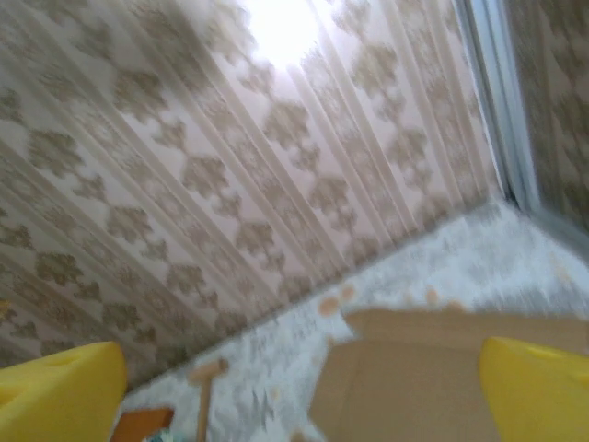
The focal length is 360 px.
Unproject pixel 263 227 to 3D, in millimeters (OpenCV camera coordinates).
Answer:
(-55, 12, 587)

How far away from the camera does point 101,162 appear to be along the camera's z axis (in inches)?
19.19

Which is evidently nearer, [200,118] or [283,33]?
[283,33]

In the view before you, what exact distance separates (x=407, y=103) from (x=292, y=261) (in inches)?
12.37

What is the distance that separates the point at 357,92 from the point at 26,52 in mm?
406

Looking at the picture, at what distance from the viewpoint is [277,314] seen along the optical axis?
67.0 cm

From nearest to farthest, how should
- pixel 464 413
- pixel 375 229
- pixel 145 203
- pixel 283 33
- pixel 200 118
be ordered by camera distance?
1. pixel 464 413
2. pixel 283 33
3. pixel 200 118
4. pixel 145 203
5. pixel 375 229

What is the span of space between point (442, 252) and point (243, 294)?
0.35 m

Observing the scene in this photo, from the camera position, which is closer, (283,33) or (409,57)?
(283,33)

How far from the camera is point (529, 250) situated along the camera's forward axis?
510 mm

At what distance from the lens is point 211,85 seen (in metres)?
0.46

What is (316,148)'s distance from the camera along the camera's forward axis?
1.748 feet

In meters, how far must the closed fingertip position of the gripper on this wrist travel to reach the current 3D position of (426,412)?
0.41

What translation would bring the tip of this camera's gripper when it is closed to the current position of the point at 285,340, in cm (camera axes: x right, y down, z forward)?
(-2.1, 16.9, 52.1)

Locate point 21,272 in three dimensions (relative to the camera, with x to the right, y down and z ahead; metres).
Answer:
(-0.428, 0.080, 0.552)

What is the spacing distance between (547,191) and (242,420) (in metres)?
0.60

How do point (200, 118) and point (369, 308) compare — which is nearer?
point (200, 118)

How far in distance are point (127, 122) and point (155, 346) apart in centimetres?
42.9

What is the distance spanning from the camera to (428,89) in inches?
20.29

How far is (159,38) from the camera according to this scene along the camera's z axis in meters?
0.42

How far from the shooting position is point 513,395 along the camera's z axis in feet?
0.26

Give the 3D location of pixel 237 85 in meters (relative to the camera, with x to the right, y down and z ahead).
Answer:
(-0.077, -0.177, 0.467)

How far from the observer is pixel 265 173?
0.54 metres

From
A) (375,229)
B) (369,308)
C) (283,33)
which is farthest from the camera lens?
(375,229)

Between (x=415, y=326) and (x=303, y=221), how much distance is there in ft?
0.77

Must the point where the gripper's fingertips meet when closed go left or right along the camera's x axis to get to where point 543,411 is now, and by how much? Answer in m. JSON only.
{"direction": "right", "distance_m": 0.047}

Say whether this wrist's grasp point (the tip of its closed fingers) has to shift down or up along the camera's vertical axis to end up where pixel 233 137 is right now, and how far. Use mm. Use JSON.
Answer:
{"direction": "up", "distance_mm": 151}
